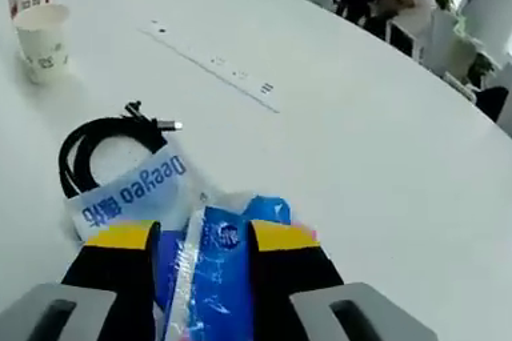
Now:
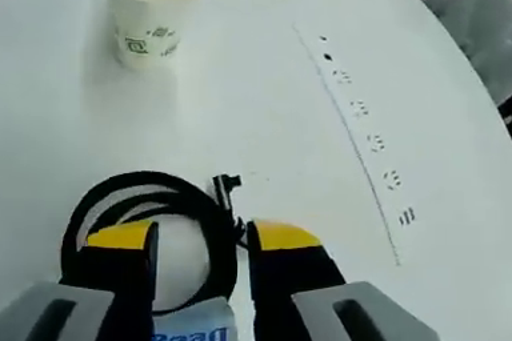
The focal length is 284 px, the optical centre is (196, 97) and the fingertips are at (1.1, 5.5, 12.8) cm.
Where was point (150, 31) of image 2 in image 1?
[52, 48]
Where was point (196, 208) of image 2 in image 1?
[126, 128]
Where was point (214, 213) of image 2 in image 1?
[137, 126]
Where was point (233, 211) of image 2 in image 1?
[145, 117]
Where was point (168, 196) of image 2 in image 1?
[107, 127]
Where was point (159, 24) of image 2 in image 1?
[56, 41]
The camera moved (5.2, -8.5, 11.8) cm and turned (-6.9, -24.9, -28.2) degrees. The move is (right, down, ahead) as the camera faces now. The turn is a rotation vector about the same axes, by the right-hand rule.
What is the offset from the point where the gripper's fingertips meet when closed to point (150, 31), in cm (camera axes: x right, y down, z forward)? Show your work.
Same point in image 1: (52, 48)
Lens distortion: too large to triangulate
Estimated depth ≈ 19.1 cm
Right of the camera ≈ -3.2 cm
Down from the camera ≈ -4.6 cm
From the fingertips = (right, down, depth) - fingertips = (-3.2, -4.6, 19.1) - (1.1, 5.5, 12.8) = (-4.3, -10.1, 6.3) cm
Would the fingertips close on that exact spot? no
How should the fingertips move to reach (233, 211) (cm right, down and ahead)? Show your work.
Same point in image 1: (145, 117)
Lens distortion: small
With the camera's turn undone = (145, 117) rotated by (6.9, 24.9, 28.2) degrees = (271, 87)
Parallax in y = 87 - 211 = -124 px
Pixels from centre = 87 - 97 = -10 px
Depth = (focal length × move down - pixels from centre × move ahead) / parallax = (284 × (-8.5) - (-10) × 11.8) / (-124) = (-2414 - (-118)) / (-124) = -2296 / (-124) = 18.5 cm
Right of the camera ≈ 2.6 cm
Down from the camera ≈ 7.9 cm
From the fingertips = (right, down, depth) - fingertips = (2.6, 7.9, 18.5) - (1.1, 5.5, 12.8) = (1.5, 2.4, 5.7) cm
Would the fingertips close on that exact spot? no
